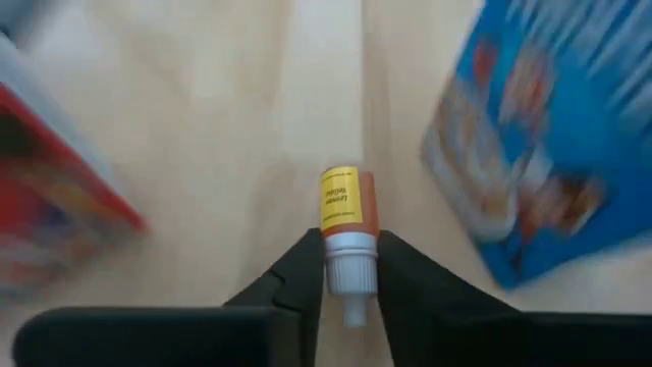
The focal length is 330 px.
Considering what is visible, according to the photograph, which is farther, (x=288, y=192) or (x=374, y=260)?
(x=288, y=192)

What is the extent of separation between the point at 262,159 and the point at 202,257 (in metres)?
0.050

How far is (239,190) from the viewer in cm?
14.4

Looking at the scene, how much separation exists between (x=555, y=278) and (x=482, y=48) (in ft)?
0.304

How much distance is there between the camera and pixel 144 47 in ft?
0.622

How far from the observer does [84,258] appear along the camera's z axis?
12.5 centimetres

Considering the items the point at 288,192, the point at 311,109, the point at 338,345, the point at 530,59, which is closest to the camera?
the point at 530,59

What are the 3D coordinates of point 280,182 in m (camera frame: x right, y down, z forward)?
(-0.019, -0.001, 0.146)

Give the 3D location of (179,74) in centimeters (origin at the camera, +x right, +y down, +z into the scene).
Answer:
(-7.8, -6.0, 17.9)

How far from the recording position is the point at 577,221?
0.088 metres

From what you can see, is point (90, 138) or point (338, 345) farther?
point (90, 138)

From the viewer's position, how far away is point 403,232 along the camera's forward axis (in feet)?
0.446

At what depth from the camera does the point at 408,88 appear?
178mm

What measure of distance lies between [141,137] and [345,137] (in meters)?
0.098

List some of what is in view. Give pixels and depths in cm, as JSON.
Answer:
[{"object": "tiny tube", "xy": [348, 229], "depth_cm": 9.9}]

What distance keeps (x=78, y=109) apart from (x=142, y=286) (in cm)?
10.3

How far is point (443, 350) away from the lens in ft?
0.187

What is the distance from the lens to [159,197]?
0.463 feet
